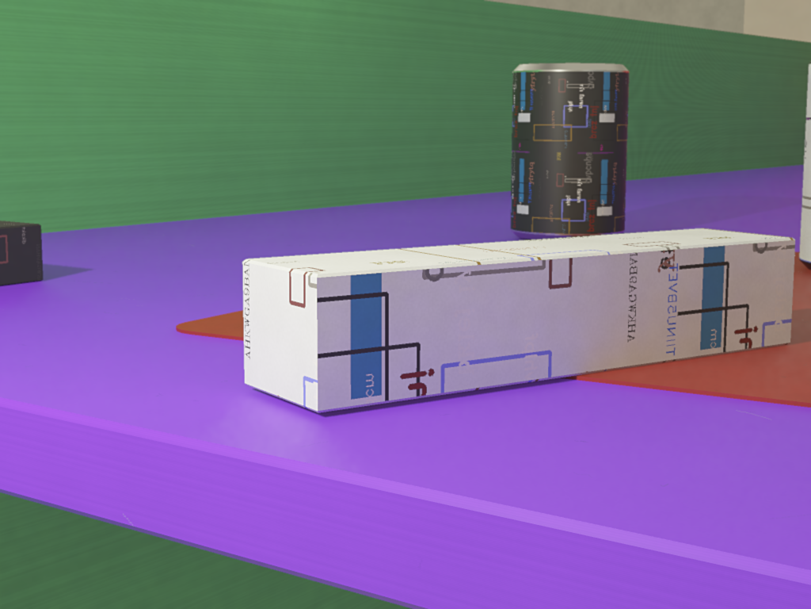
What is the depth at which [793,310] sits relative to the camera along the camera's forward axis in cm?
53.4

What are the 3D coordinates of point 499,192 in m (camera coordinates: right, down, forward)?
(0.096, -0.115, 1.324)

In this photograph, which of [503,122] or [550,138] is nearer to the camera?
[550,138]

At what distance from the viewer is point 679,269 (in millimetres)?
419

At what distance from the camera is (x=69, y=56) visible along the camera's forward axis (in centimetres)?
87.5

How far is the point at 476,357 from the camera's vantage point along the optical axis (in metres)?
0.377

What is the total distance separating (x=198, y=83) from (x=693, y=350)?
0.627 meters

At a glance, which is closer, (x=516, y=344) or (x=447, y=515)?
(x=447, y=515)

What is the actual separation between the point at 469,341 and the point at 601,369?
0.054m

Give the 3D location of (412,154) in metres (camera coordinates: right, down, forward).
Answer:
(0.006, -0.139, 1.200)

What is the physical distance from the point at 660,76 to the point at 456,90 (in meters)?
0.449

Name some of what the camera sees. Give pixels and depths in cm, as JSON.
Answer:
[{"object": "can", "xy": [569, 150], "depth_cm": 80.1}]

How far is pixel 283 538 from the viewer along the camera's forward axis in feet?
1.018

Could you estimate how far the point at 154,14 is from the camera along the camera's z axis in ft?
3.057

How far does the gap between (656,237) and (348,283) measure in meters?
0.143

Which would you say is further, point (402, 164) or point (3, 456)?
point (402, 164)

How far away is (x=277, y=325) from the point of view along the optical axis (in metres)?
0.364

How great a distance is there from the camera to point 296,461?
30.7 cm
